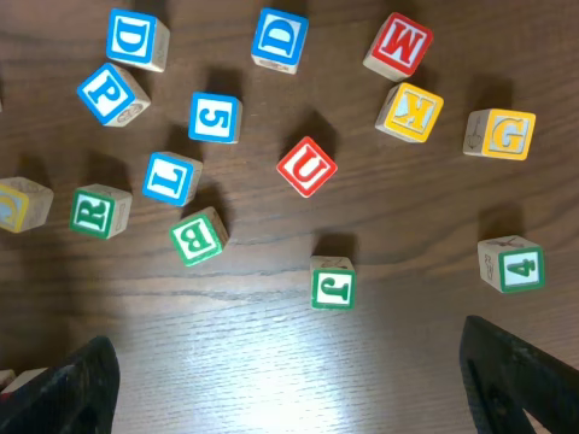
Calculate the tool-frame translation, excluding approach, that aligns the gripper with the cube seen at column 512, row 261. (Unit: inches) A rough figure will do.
Move the gripper 6 in right and 3 in down.
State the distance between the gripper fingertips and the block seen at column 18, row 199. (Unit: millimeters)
approx 255 mm
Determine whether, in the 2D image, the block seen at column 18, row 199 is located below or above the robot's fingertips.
In the 2D image, the block seen at column 18, row 199 is above the robot's fingertips.
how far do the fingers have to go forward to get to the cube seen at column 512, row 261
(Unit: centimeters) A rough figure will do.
Close to 16 cm.
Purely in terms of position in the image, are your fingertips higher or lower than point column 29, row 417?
In the image, the fingertips appear higher than point column 29, row 417.
